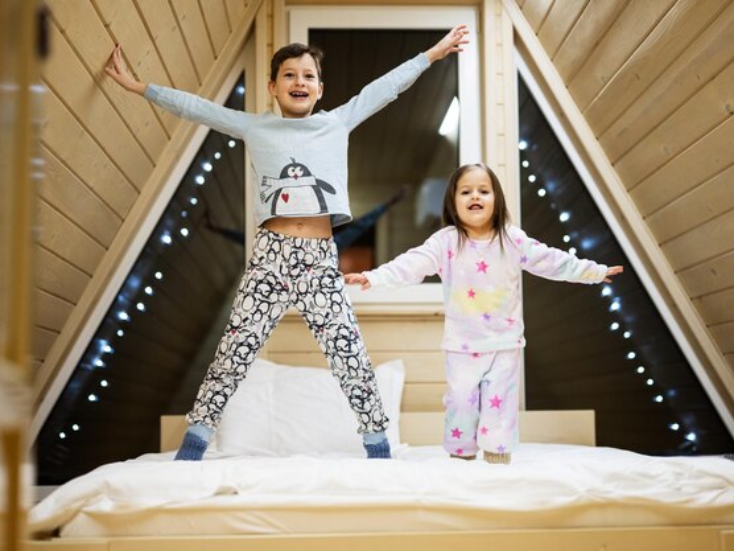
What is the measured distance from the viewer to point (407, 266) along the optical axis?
6.74 feet

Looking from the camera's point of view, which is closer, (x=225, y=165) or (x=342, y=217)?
(x=342, y=217)

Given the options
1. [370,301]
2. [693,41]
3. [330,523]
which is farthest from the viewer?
[370,301]

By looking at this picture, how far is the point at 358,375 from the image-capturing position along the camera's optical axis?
194 cm

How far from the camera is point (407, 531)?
4.56 feet

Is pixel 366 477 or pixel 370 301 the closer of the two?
pixel 366 477

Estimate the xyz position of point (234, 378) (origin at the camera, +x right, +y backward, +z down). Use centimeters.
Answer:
(-30, -195, 23)

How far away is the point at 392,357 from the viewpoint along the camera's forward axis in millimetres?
2690

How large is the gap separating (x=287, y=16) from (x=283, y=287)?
124cm

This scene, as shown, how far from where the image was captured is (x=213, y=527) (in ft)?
4.55

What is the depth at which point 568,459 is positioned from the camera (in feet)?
5.65

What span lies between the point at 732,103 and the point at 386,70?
4.06 feet

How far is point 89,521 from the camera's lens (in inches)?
54.6

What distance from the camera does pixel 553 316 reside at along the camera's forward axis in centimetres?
282

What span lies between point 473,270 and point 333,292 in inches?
13.1

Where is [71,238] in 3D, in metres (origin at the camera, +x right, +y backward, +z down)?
(-0.78, -2.28, -0.10)

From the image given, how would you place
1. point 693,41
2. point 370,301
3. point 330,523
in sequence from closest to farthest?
point 330,523 < point 693,41 < point 370,301

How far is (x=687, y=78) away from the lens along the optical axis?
6.82 ft

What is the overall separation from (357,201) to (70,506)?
5.30ft

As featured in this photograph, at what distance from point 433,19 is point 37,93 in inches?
90.8

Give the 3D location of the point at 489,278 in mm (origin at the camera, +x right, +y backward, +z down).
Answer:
(285, -1997, 6)

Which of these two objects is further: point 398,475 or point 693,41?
point 693,41

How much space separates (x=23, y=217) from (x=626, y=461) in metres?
1.20
